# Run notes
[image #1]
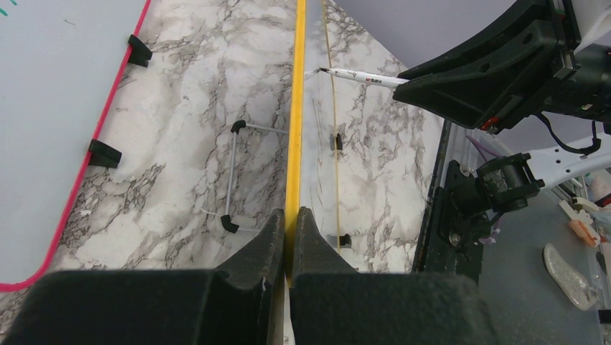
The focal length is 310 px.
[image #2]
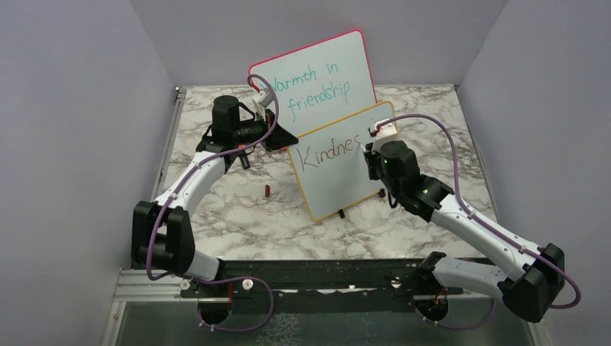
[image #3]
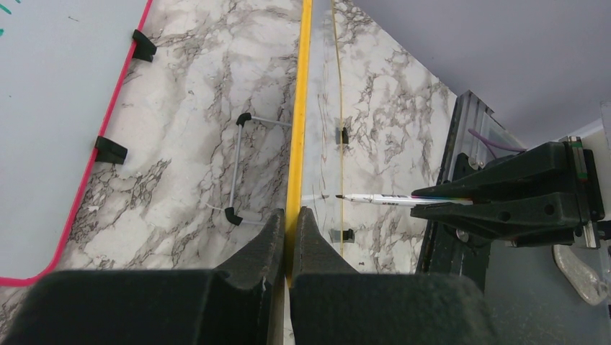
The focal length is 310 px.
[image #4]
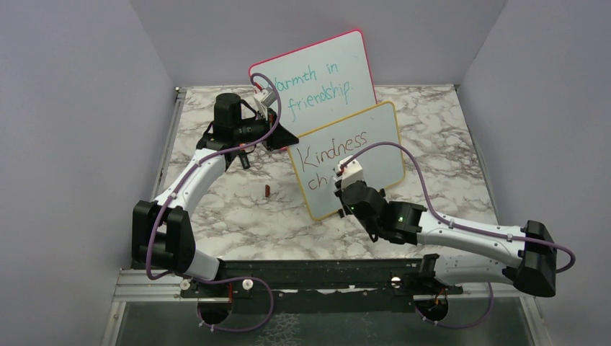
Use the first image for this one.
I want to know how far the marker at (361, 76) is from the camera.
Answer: Along the camera's viewing axis, the marker at (361, 76) is 29.6 cm out.
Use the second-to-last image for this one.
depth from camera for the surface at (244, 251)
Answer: The surface at (244, 251) has a depth from the camera of 9.0 cm.
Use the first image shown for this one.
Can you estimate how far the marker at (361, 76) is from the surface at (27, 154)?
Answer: The surface at (27, 154) and the marker at (361, 76) sit about 29.0 cm from each other.
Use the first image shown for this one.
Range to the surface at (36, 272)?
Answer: The estimated depth of the surface at (36, 272) from the camera is 25.1 cm.
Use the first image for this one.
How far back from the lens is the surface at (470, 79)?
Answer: The z-distance from the camera to the surface at (470, 79) is 25.4 cm.
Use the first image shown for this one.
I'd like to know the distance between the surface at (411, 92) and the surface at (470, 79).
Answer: In the real scene, the surface at (411, 92) and the surface at (470, 79) are separated by 4.9 cm, point to point.
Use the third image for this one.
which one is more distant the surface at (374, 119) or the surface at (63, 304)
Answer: Comparing the surface at (374, 119) with the surface at (63, 304), the object at greater depth is the surface at (374, 119).
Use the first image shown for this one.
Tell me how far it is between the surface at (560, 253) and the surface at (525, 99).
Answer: The direct distance between the surface at (560, 253) and the surface at (525, 99) works out to 70.1 cm.
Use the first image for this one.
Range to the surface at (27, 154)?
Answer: The surface at (27, 154) has a depth from the camera of 24.7 cm.
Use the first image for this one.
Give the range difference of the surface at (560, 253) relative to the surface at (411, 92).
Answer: The surface at (560, 253) sits deeper in the scene than the surface at (411, 92), by 45.2 cm.
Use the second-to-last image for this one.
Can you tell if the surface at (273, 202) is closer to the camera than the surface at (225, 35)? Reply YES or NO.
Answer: YES
